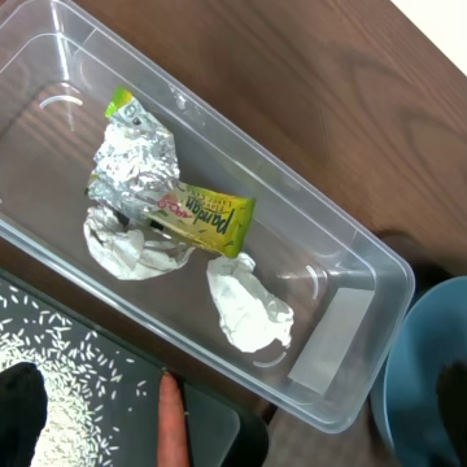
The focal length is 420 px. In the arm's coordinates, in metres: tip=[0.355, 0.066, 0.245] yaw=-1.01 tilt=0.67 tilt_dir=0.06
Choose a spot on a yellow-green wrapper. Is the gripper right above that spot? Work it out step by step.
Yellow-green wrapper: pixel (208, 215)
Going straight down, the gripper lands at: (125, 315)
Error right in the image ≈ 0.058 m
Error up in the image ≈ 0.075 m
Image right, in the arm's axes = (cos(yaw), sin(yaw)) = (cos(-1.01), sin(-1.01)) = (0.532, -0.847)
Image up, in the arm's axes = (-sin(yaw), cos(yaw)) = (0.847, 0.532)
Move = error right * image right + error up * image up = 0.058 * (0.532, -0.847) + 0.075 * (0.847, 0.532) = (0.094, -0.009) m
New position = tip + move = (0.355, 0.066) + (0.094, -0.009) = (0.449, 0.057) m
Distance to move = sqrt(0.094^2 + (-0.009)^2) = 0.094 m
Lined up (within 0.02 m)? 0.094 >= 0.02, so no
